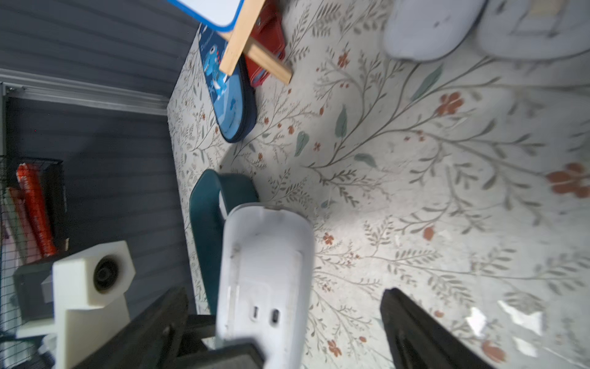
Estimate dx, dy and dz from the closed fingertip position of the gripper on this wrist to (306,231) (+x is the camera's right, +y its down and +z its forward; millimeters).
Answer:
(10, -26, 14)

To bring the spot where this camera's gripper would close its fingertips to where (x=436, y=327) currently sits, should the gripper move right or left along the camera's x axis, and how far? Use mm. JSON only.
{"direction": "right", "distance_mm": 50}

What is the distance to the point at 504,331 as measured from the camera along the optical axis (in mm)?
140

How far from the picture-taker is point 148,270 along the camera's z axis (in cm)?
60.4

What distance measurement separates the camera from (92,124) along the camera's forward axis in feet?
2.04

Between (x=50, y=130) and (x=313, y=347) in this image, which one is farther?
(x=50, y=130)

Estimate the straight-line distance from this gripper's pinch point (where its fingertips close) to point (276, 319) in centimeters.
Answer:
2.8

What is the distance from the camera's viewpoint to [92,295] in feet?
0.38

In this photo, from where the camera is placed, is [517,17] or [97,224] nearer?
[517,17]

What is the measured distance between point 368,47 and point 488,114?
0.364 feet

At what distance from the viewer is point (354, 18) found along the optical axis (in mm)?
204

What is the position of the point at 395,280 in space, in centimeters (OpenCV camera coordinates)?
(10.2, 8.5, 19.0)

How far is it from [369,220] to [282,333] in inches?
5.21

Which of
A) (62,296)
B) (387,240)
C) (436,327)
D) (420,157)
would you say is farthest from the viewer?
(387,240)

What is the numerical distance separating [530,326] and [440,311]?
0.05 meters

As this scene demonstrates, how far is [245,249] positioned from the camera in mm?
114

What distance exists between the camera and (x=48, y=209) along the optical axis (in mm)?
418

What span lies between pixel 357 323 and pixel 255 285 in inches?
6.64

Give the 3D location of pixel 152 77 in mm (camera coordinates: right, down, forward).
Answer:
(-397, -288, 616)

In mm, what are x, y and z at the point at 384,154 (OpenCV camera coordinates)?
(91, -23, 191)

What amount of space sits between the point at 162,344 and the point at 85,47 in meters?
0.69

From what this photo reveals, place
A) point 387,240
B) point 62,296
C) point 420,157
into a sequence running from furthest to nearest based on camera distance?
1. point 387,240
2. point 420,157
3. point 62,296

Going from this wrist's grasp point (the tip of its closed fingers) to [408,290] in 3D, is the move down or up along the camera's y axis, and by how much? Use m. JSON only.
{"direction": "down", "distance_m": 0.040}

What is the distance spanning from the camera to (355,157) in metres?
0.21

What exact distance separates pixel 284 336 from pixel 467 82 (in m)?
0.20

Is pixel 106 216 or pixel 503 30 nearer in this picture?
pixel 503 30

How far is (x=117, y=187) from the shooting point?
24.20 inches
